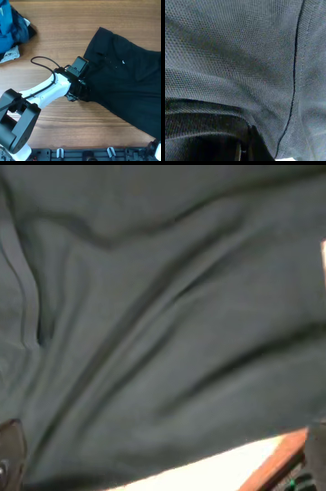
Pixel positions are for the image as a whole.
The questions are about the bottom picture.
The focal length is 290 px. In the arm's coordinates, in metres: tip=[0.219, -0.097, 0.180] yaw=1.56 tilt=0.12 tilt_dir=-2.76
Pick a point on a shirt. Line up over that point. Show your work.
Shirt: pixel (156, 301)
Spot straight below the gripper: (182, 301)
Error right in the image ≈ -0.024 m
Error up in the image ≈ 0.000 m
Image right, in the arm's axes = (cos(yaw), sin(yaw)) = (cos(1.56), sin(1.56)) = (0.011, 1.000)
Image up, in the arm's axes = (-sin(yaw), cos(yaw)) = (-1.000, 0.011)
Move = error right × image right + error up × image up = -0.024 × (0.011, 1.000) + 0.000 × (-1.000, 0.011) = (0.000, -0.024) m
Goal = tip + move = (0.219, -0.097) + (0.000, -0.024) = (0.219, -0.121) m
Length of the move = √(0.000² + (-0.024)²) = 0.024 m
Lined up before the move (within 0.02 m)? 0.024 ≥ 0.02, so no
